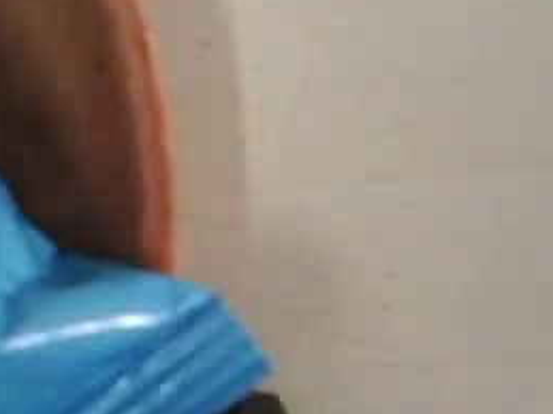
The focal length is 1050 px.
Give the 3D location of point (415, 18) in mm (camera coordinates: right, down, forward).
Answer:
(14, -20, 111)

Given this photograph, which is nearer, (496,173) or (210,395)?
(210,395)

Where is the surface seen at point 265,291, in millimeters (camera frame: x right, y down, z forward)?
(-1, 9, 117)

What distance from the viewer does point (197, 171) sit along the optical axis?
0.377ft

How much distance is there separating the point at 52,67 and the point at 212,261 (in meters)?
0.030

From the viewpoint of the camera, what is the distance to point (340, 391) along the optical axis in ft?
0.393

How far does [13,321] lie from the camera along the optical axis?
3.30 inches

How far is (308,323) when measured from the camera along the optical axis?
0.118 m

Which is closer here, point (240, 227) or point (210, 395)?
point (210, 395)

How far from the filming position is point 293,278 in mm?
117

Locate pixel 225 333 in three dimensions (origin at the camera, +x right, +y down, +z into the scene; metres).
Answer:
(-0.004, 0.011, 0.091)

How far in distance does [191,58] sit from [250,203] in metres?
0.017

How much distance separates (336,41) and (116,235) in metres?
0.031

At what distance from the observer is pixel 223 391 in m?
0.092

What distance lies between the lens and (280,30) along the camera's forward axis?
112 millimetres

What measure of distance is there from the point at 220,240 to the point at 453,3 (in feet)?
0.115

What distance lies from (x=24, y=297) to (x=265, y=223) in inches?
1.46

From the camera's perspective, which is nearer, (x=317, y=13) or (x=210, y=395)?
(x=210, y=395)

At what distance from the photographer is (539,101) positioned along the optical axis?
0.370ft

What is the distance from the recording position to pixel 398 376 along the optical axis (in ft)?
0.392
